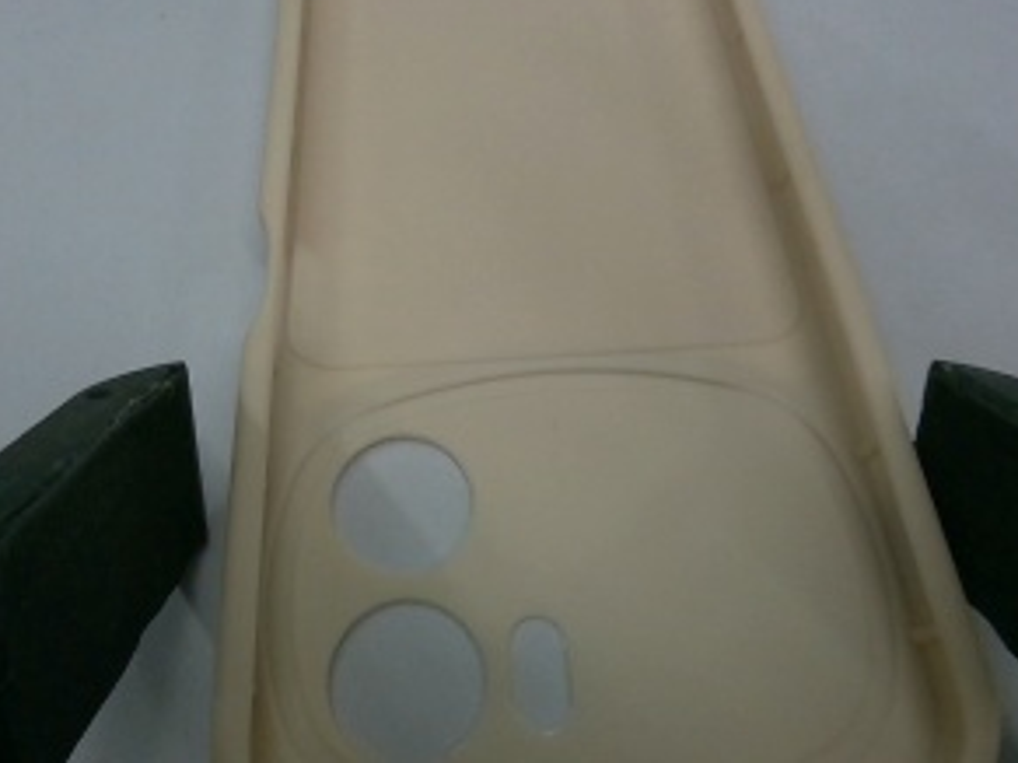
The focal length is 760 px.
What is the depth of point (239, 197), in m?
0.122
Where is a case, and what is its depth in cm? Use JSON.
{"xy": [561, 449], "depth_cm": 9.0}
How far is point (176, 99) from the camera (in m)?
0.132
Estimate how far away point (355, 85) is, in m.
0.133
